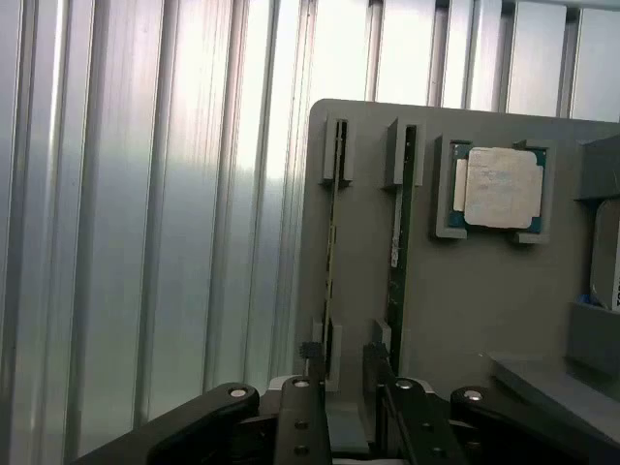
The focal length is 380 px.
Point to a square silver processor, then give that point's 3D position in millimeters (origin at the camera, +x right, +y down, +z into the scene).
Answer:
(499, 187), at (103, -27, 206)

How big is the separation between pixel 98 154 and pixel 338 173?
0.462ft

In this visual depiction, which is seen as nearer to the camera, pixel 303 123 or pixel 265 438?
pixel 265 438

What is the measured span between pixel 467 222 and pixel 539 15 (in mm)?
136

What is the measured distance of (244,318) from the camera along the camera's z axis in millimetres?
226

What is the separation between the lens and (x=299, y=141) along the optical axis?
0.22m

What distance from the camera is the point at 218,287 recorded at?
0.23m

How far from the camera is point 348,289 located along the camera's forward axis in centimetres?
21.6

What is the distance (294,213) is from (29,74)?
0.17 meters

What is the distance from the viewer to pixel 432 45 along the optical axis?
226mm

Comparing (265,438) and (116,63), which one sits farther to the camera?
(116,63)

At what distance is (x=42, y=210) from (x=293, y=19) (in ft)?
0.61

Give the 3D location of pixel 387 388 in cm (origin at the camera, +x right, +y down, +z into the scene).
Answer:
(2.2, 4.2, 10.5)

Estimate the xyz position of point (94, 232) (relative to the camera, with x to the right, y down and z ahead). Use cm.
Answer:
(-12.5, -0.3, 22.2)

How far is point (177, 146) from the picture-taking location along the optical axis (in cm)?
22.2

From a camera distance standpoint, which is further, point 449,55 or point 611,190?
point 449,55

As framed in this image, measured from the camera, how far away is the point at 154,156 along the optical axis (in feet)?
0.73

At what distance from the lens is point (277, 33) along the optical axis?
22.3 cm

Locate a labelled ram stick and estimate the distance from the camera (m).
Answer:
(397,242), 0.205 m
